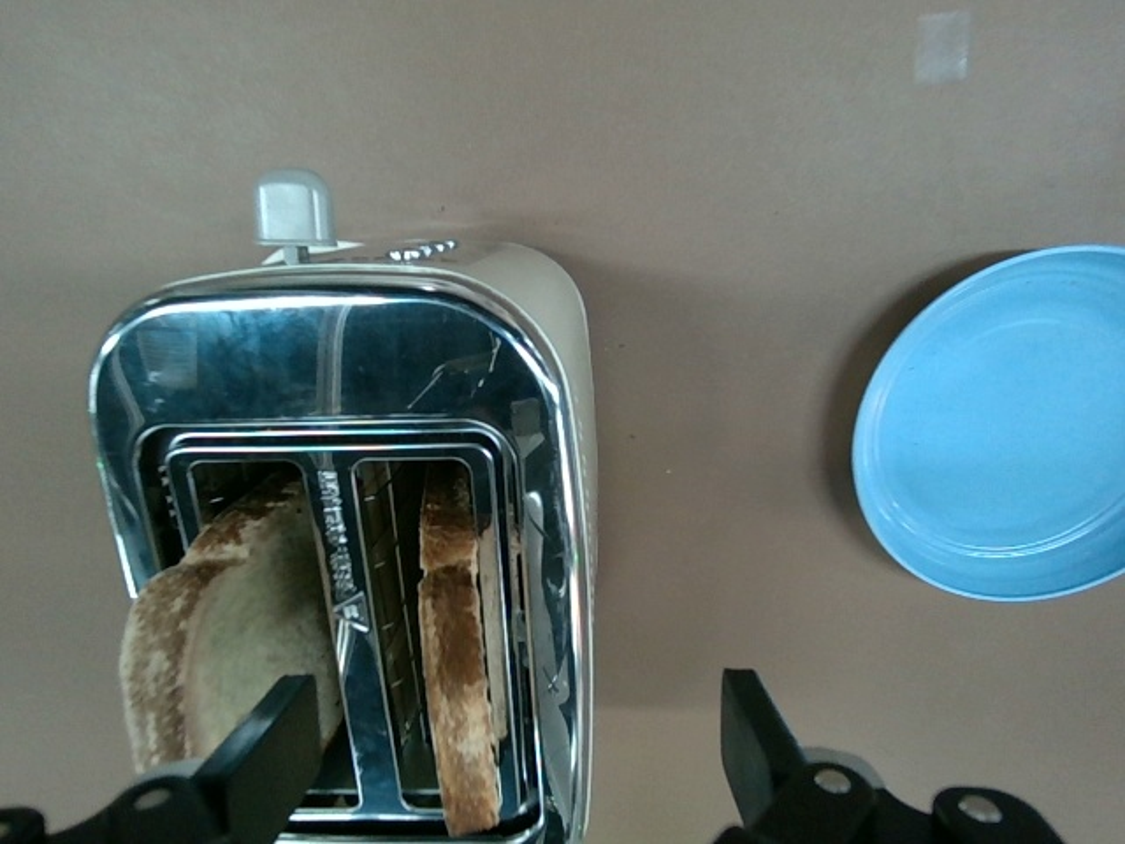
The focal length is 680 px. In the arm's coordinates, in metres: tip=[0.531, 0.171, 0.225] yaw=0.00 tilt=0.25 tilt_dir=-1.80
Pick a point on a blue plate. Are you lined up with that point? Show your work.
Blue plate: at (990, 443)
Where the gripper would land: (545, 566)
Gap right in the picture ≈ 0.232 m
Gap up in the picture ≈ -0.022 m (measured parallel to the ground, though from here the point appears above the landing spot)
Picture right, in the arm's axes = (cos(yaw), sin(yaw)) = (cos(0.00), sin(0.00)) = (1.000, 0.000)
Picture up, in the arm's axes = (-sin(yaw), cos(yaw)) = (0.000, 1.000)
Move = gap right × picture right + gap up × picture up = 0.232 × (1.000, 0.000) + (-0.022) × (0.000, 1.000) = (0.232, -0.022) m
Target = tip + move = (0.531, 0.171) + (0.232, -0.022) = (0.763, 0.149) m
Distance to move = √(0.232² + (-0.022)²) = 0.233 m
Lined up (within 0.02 m)? 0.233 ≥ 0.02, so no
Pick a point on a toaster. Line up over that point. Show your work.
Toaster: at (341, 370)
Where the gripper would land: (545, 566)
Gap right in the picture ≈ -0.057 m
Gap up in the picture ≈ 0.066 m
Picture right, in the arm's axes = (cos(yaw), sin(yaw)) = (cos(0.00), sin(0.00)) = (1.000, 0.000)
Picture up, in the arm's axes = (-sin(yaw), cos(yaw)) = (0.000, 1.000)
Move = gap right × picture right + gap up × picture up = -0.057 × (1.000, 0.000) + 0.066 × (0.000, 1.000) = (-0.057, 0.066) m
Target = tip + move = (0.531, 0.171) + (-0.057, 0.066) = (0.474, 0.237) m
Distance to move = √((-0.057)² + 0.066²) = 0.087 m
Already lined up (within 0.02 m)? 0.087 ≥ 0.02, so no
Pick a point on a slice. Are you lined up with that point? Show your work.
Slice: at (229, 623)
Where the gripper would land: (545, 566)
Gap right in the picture ≈ -0.092 m
Gap up in the picture ≈ -0.005 m
Picture right, in the arm's axes = (cos(yaw), sin(yaw)) = (cos(0.00), sin(0.00)) = (1.000, 0.000)
Picture up, in the arm's axes = (-sin(yaw), cos(yaw)) = (0.000, 1.000)
Move = gap right × picture right + gap up × picture up = -0.092 × (1.000, 0.000) + (-0.005) × (0.000, 1.000) = (-0.092, -0.005) m
Target = tip + move = (0.531, 0.171) + (-0.092, -0.005) = (0.439, 0.166) m
Distance to move = √((-0.092)² + (-0.005)²) = 0.092 m
Lined up (within 0.02 m)? 0.092 ≥ 0.02, so no
